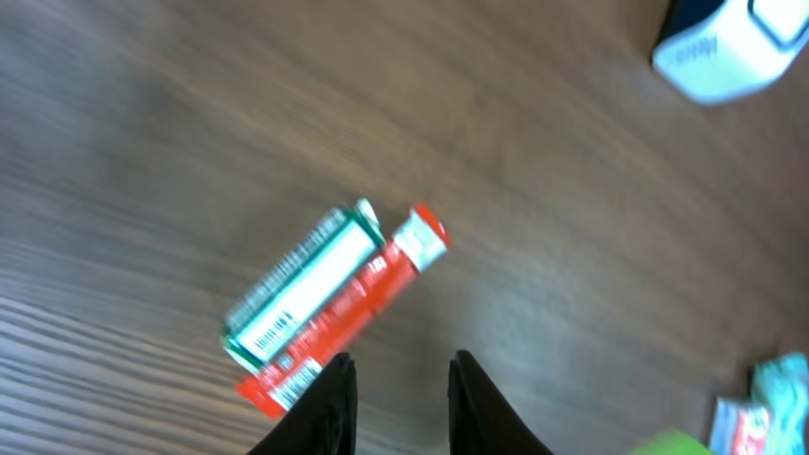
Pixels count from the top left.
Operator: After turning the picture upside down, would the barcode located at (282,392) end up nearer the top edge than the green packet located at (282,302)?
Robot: Yes
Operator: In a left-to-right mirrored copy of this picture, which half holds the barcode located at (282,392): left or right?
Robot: Right
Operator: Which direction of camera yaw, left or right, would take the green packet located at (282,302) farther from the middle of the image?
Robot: Right
